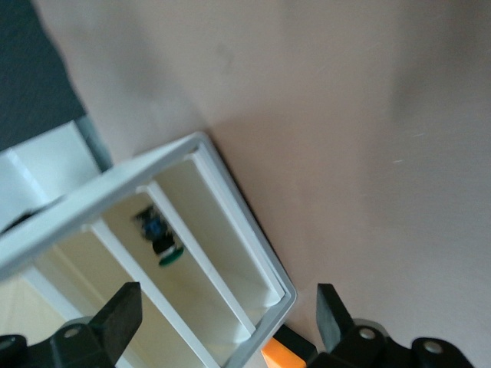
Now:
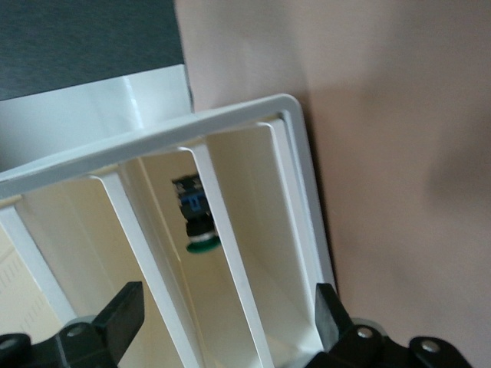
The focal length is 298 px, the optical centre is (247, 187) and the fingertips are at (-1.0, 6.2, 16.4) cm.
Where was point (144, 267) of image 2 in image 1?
[137, 279]
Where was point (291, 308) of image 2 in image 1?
[250, 284]
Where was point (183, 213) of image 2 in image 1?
[148, 238]
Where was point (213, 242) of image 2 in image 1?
[176, 253]
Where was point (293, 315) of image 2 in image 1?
[253, 288]
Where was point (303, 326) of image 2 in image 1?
[263, 291]
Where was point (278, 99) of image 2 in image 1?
[195, 135]
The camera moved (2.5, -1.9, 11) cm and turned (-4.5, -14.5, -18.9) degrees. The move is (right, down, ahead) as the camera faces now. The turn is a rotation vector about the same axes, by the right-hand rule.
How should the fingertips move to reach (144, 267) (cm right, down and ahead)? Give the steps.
Match in image 1: (137, 279)
Lens distortion: small
With the camera's turn undone = (137, 279) rotated by (4.5, 14.5, 18.9) degrees = (199, 224)
Disparity in x = 199 - 144 = 55 px
Pixels from centre = 199 - 247 = -48 px
Depth = (focal length · move right - pixels from centre · move ahead) / disparity = (298 · 2.5 - (-48) · 11) / 55 = (745 - (-528)) / 55 = 1273 / 55 = 23.1 cm
Right of the camera = (x - centre x) · depth / focal length = (144 - 247) · 23.1 / 298 = -8.0 cm
Down from the camera = (y - centre y) · depth / focal length = (267 - 187) · 23.1 / 298 = 6.2 cm
Offset = (right, down, depth) - fingertips = (-8.0, 6.2, 23.1) - (-1.0, 6.2, 16.4) = (-7.0, 0.0, 6.7) cm
Between the fingers? no
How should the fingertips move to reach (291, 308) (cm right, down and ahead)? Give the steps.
Match in image 1: (250, 284)
Lens distortion: small
With the camera's turn undone = (250, 284) rotated by (4.5, 14.5, 18.9) degrees = (297, 269)
Disparity in y = 269 - 308 = -39 px
Pixels from centre = 269 - 187 = 82 px
Depth = (focal length · move down - pixels from centre · move ahead) / disparity = (298 · (-1.9) - 82 · 11) / (-39) = (-566.2 - 902) / (-39) = -1468.2 / (-39) = 37.6 cm
Right of the camera = (x - centre x) · depth / focal length = (291 - 247) · 37.6 / 298 = 5.6 cm
Down from the camera = (y - centre y) · depth / focal length = (308 - 187) · 37.6 / 298 = 15.3 cm
Offset = (right, down, depth) - fingertips = (5.6, 15.3, 37.6) - (-1.0, 6.2, 16.4) = (6.6, 9.1, 21.2) cm
Between the fingers? no
